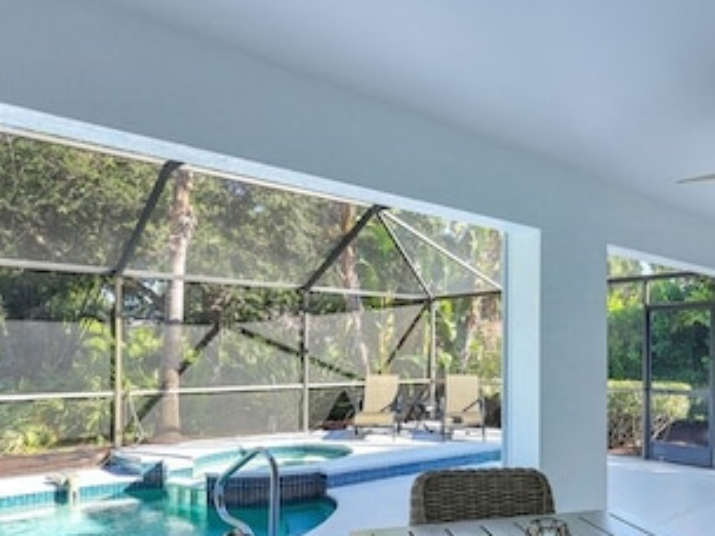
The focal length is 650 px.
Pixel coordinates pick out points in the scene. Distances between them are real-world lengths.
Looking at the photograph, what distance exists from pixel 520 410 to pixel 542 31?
2221mm

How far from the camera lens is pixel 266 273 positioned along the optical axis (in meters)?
7.74

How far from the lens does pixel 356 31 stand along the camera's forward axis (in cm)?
280

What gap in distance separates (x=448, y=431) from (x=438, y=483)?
624cm

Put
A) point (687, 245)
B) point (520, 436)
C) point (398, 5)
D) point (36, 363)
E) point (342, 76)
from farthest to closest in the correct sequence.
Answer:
point (36, 363) > point (687, 245) > point (520, 436) > point (342, 76) > point (398, 5)

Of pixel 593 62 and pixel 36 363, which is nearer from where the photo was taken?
pixel 593 62

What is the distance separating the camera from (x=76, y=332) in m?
7.20

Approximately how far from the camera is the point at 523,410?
3901mm

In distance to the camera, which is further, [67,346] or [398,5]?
[67,346]

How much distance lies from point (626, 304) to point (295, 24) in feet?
20.2

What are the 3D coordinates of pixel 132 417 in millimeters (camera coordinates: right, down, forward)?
(-2278, 1628, 7341)

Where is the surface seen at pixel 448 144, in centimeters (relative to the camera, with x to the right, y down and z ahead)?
(52, -66, 362)

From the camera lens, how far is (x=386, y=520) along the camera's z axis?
4.97 meters

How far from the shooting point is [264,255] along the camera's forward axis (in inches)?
293

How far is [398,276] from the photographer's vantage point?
8.83 m

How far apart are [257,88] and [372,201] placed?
2.80ft

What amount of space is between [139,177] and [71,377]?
228 cm

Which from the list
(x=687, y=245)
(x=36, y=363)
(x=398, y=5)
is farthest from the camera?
(x=36, y=363)

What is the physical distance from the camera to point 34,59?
2530 millimetres

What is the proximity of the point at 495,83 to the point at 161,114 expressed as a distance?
1.49 m

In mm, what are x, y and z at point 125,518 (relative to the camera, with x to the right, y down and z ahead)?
(-1973, 2241, 6015)

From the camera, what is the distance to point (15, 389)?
6.93 metres

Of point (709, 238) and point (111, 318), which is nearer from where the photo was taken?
point (709, 238)
